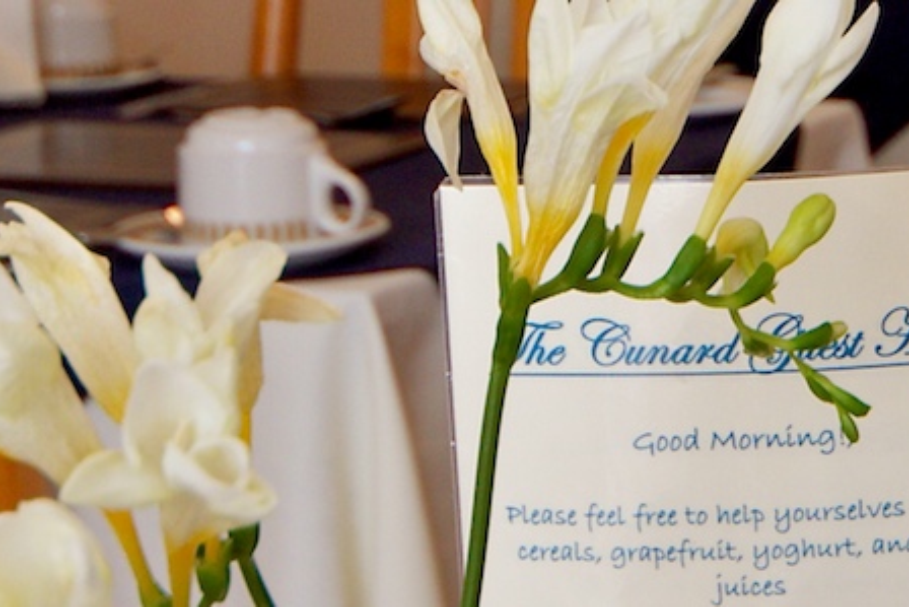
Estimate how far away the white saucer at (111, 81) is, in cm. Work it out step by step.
Edges: (44, 88), (163, 77)
Actual size: about 10.9 cm
Apparent size = sqrt((163 - 44)^2 + (88 - 77)^2) = 120 px
Focal length: about 1930 px
Distance from the camera = focal length * actual size / apparent size = 1930 * 10.9 / 120 = 175.3 cm
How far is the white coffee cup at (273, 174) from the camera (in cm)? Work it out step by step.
Edges: (176, 189), (368, 189)
Actual size: about 10.7 cm
Apparent size = 368 - 176 = 192 px
Distance from the camera = focal length * actual size / apparent size = 1930 * 10.7 / 192 = 107.6 cm
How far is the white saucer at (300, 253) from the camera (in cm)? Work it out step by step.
Edges: (105, 236), (385, 236)
Actual size: about 15.2 cm
Apparent size = 385 - 105 = 280 px
Distance from the camera = focal length * actual size / apparent size = 1930 * 15.2 / 280 = 104.8 cm
